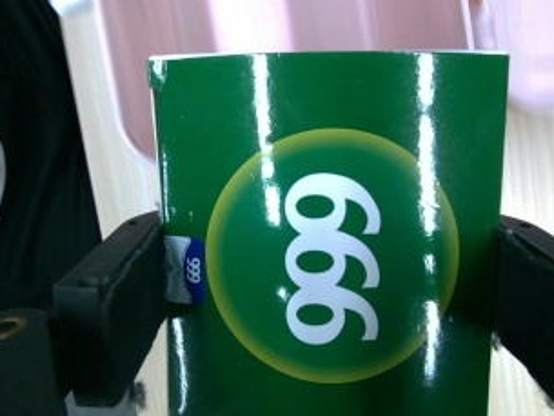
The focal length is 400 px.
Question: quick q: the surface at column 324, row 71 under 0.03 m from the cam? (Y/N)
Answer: N

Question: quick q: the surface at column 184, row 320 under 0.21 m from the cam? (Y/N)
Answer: Y

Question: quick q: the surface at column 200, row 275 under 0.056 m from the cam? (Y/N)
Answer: N

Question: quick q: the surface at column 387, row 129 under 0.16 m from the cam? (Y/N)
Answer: Y

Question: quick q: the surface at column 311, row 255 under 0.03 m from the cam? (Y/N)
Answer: N

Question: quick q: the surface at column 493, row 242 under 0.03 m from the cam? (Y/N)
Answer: N

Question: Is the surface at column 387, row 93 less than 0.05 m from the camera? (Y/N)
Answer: N

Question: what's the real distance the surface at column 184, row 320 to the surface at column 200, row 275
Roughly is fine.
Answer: 0.01 m

